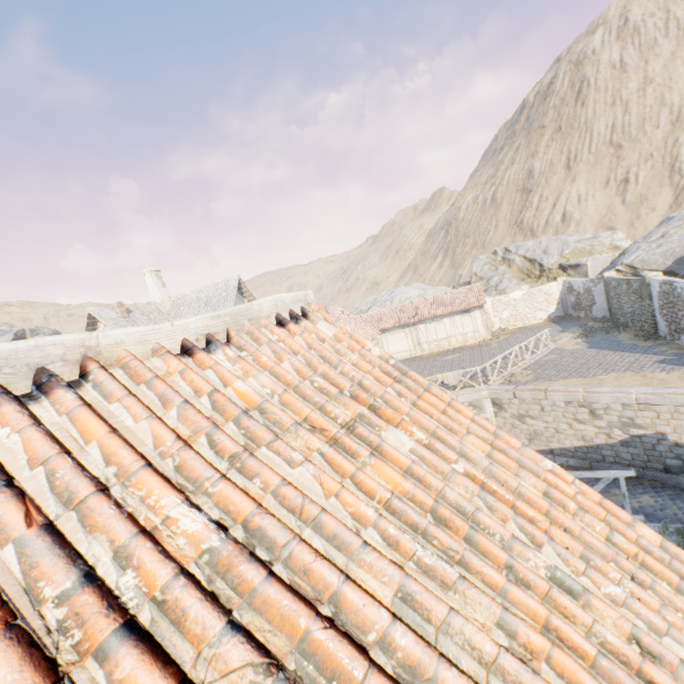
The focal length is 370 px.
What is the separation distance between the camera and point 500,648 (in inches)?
55.6

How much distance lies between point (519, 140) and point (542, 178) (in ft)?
72.8

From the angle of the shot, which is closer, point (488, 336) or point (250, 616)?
point (250, 616)

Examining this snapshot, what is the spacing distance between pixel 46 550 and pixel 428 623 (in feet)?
4.46

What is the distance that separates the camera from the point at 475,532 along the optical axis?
1.89 m

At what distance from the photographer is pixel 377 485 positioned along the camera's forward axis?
1.89 metres

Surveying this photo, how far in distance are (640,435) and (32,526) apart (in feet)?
55.9

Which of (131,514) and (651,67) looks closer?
(131,514)

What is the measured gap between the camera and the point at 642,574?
2.19 meters

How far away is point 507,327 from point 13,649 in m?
34.4

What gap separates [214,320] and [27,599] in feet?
5.71

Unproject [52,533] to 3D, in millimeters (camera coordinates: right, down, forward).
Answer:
(-914, 606, 1186)

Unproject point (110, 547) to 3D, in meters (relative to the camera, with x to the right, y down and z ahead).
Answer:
(-0.76, 0.68, 1.23)

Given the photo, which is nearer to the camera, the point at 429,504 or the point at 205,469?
the point at 205,469

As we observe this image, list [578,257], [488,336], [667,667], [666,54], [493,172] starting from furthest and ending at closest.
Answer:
[493,172] > [666,54] > [578,257] > [488,336] > [667,667]

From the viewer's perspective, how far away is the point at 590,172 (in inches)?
2079

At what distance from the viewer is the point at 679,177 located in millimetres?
41156

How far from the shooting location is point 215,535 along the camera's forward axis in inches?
53.3

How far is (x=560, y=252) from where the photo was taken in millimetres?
32243

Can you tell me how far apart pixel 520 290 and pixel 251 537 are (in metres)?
35.3

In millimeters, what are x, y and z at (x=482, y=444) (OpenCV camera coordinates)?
(1036, 756, 2683)

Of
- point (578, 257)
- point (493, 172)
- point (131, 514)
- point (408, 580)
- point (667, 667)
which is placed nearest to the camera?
point (131, 514)

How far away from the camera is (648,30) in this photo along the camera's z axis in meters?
59.1
